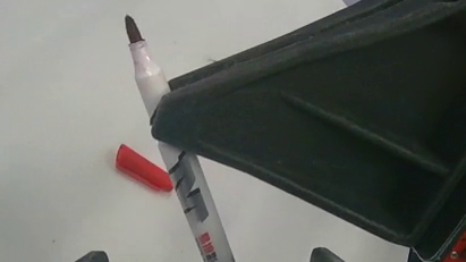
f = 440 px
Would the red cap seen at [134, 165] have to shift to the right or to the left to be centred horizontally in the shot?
Right
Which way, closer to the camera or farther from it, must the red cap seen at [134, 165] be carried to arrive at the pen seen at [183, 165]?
Closer
